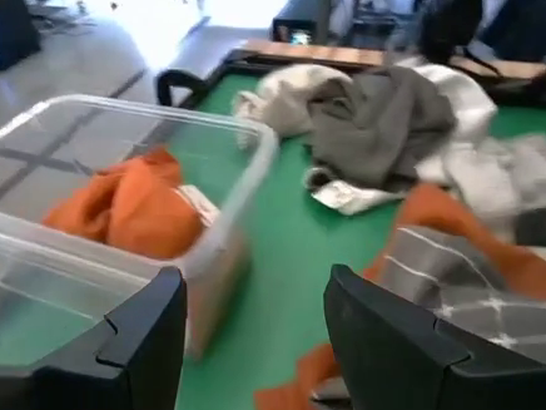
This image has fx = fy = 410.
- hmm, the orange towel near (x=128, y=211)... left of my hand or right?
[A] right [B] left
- [B] left
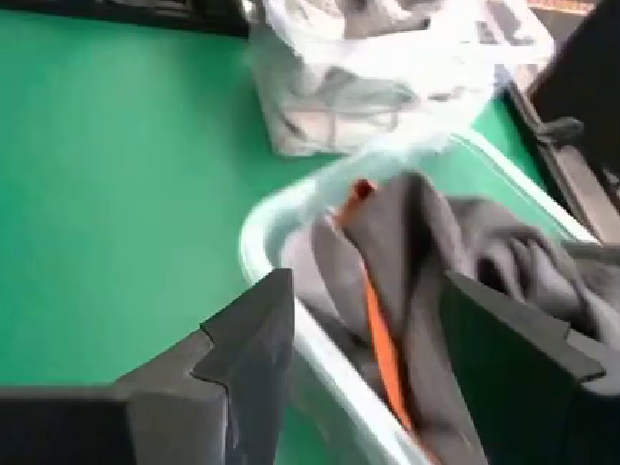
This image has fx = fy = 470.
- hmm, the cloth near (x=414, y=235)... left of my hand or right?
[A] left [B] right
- [B] right
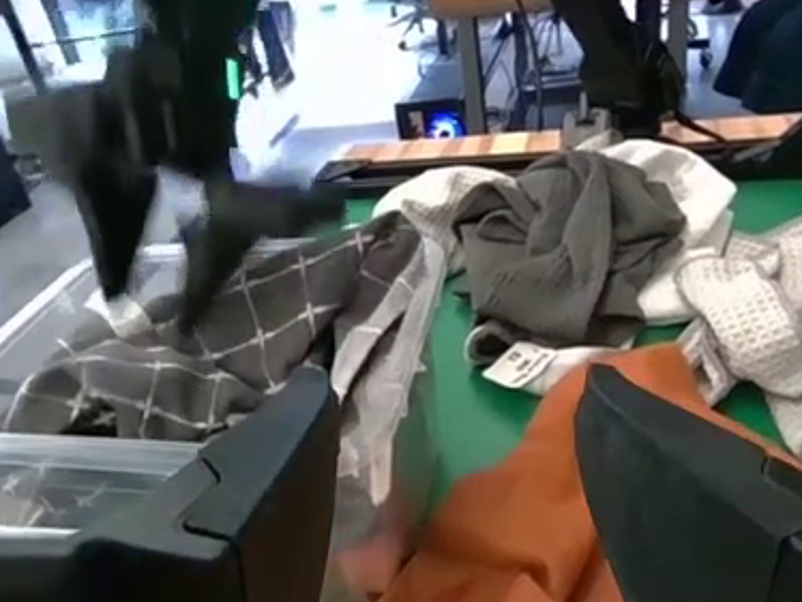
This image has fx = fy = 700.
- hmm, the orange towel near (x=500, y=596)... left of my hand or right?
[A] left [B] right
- [B] right
